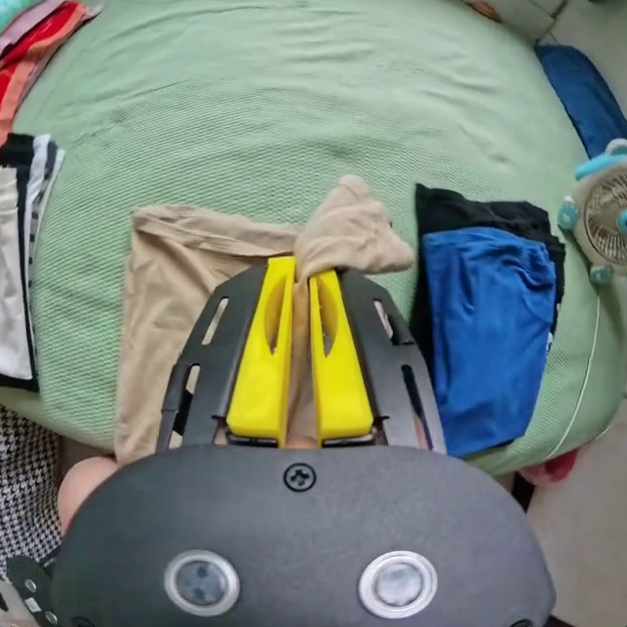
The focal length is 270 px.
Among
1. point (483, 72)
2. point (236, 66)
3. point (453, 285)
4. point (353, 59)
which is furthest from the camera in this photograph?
point (483, 72)

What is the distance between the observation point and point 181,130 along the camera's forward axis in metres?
0.353

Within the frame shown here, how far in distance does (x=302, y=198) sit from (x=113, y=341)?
1.155 ft

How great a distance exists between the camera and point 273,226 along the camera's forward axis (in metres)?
0.372

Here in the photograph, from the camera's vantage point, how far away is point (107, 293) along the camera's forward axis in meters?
0.331

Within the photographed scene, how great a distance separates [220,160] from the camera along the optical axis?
14.24 inches

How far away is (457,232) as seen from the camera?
1.025 feet

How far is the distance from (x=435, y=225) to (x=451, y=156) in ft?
0.722

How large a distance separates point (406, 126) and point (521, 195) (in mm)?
296

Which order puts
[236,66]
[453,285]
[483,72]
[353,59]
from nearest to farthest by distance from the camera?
1. [453,285]
2. [236,66]
3. [353,59]
4. [483,72]

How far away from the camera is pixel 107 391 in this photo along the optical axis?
328 mm

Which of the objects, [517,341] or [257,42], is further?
[257,42]

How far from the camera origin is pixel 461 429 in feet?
1.080

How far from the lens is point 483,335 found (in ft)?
1.051

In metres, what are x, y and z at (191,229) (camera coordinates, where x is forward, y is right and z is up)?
(0.353, -0.176, 0.116)

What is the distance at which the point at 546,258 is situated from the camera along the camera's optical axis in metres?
0.338

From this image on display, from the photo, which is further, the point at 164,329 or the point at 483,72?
the point at 483,72

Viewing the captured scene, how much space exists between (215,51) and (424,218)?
548 mm

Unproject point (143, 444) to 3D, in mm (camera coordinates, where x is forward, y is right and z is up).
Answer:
(327, -238, -195)

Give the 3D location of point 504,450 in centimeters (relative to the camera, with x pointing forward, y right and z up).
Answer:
(41.9, 36.1, -27.8)

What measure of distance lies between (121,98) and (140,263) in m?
0.363

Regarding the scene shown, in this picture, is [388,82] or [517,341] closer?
[517,341]

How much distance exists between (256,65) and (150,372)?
0.576 m
